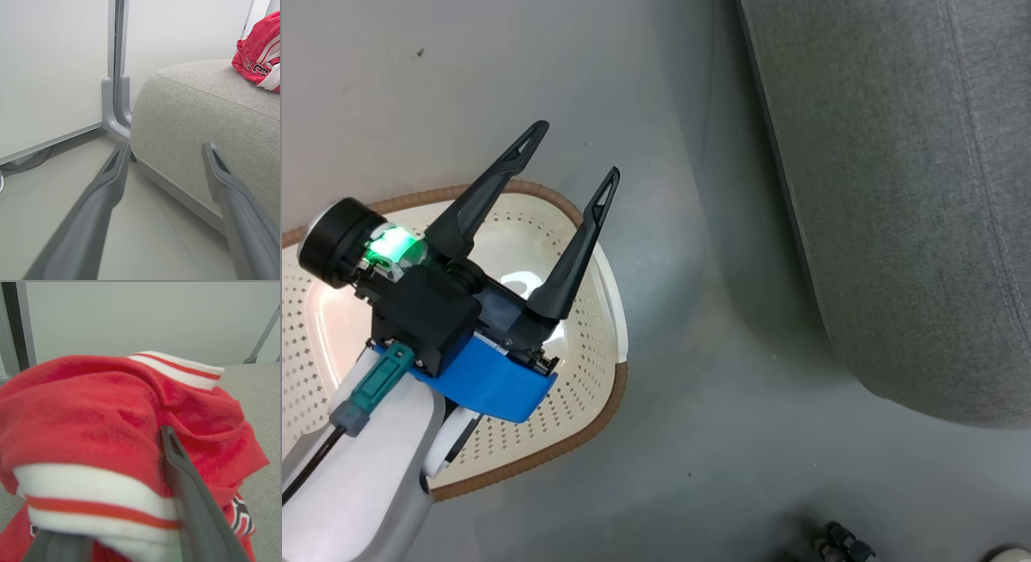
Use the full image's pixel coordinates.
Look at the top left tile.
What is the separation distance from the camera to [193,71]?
15.25 inches

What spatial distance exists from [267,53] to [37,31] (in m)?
0.486

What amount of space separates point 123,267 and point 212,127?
0.335 meters

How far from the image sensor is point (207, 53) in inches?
39.99

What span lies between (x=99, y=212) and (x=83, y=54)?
0.564 meters

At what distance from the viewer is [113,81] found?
680 millimetres

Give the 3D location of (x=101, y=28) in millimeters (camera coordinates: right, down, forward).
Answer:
(-108, -316, 546)

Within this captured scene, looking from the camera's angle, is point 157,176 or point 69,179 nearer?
point 157,176

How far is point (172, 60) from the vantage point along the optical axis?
0.839m

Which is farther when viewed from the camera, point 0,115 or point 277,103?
point 0,115

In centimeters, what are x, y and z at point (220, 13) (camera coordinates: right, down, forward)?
(42.2, -67.2, 91.7)

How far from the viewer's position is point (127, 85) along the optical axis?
2.341ft

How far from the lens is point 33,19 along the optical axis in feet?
1.415

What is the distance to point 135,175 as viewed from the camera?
612mm

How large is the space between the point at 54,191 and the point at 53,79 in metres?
0.298

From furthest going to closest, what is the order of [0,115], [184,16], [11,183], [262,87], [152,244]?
1. [184,16]
2. [11,183]
3. [0,115]
4. [152,244]
5. [262,87]

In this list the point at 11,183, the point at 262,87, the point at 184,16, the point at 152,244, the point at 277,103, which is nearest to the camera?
the point at 277,103

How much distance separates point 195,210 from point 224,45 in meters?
1.106

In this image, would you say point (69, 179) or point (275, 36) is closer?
point (275, 36)

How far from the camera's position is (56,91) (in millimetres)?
547

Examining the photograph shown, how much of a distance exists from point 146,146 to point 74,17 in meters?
0.369

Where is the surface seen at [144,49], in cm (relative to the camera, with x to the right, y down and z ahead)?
(1.8, -33.5, 69.6)

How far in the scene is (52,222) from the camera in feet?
1.567
